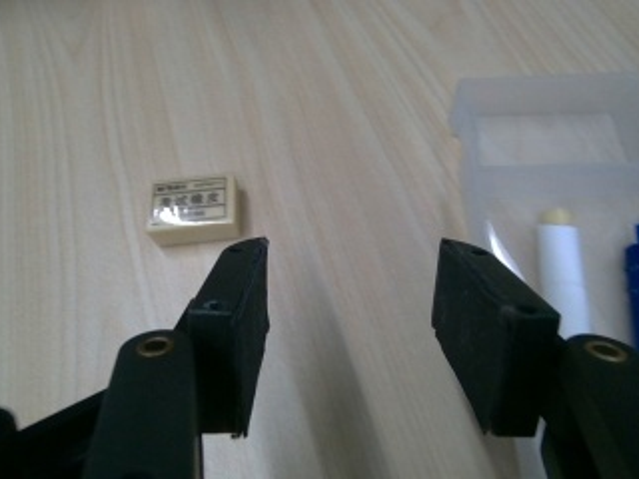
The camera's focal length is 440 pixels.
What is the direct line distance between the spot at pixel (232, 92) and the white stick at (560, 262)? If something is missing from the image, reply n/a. distance from the spot at pixel (232, 92) to the white stick at (560, 262) is roughly 150 mm
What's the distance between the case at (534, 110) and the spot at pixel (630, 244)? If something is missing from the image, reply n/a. The distance of the case at (534, 110) from the spot at pixel (630, 244) is about 66 mm.
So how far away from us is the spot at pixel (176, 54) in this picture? Measured from the camera, the spot at pixel (176, 54) is 209 mm away.
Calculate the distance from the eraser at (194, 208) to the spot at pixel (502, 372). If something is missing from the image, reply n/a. The eraser at (194, 208) and the spot at pixel (502, 372) are 117 mm apart.
